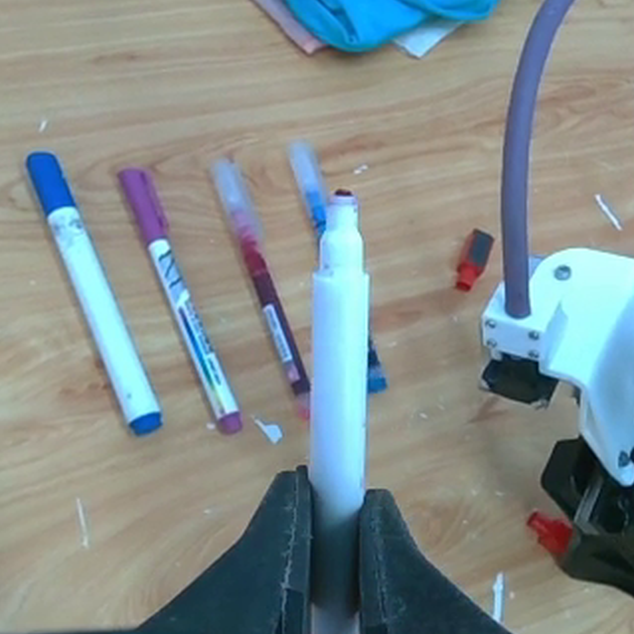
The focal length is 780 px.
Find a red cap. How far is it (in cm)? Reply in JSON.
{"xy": [553, 543], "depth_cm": 38.8}
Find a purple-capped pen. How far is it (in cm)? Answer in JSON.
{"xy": [134, 179], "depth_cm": 37.8}
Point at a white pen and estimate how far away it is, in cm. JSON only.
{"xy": [340, 283], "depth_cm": 11.8}
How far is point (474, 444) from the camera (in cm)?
39.6
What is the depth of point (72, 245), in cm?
35.7
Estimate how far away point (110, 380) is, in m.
0.355
